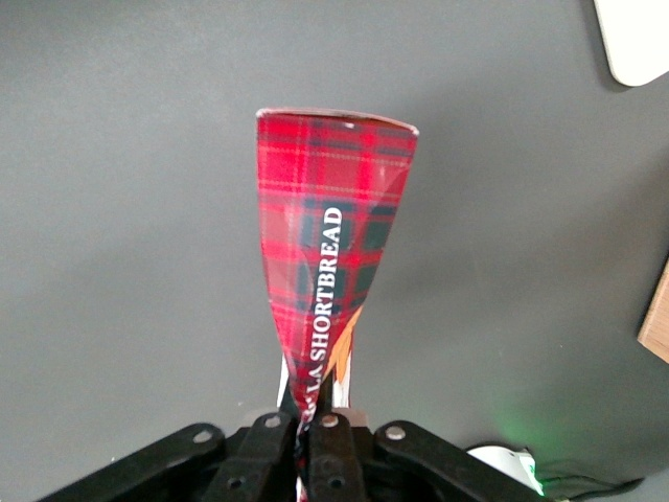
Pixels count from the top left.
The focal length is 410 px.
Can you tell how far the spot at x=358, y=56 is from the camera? 42.2 cm
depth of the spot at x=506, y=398 64.3 cm
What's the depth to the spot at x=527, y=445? 69.0 cm
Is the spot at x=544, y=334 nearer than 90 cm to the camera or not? yes
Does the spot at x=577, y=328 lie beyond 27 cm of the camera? yes
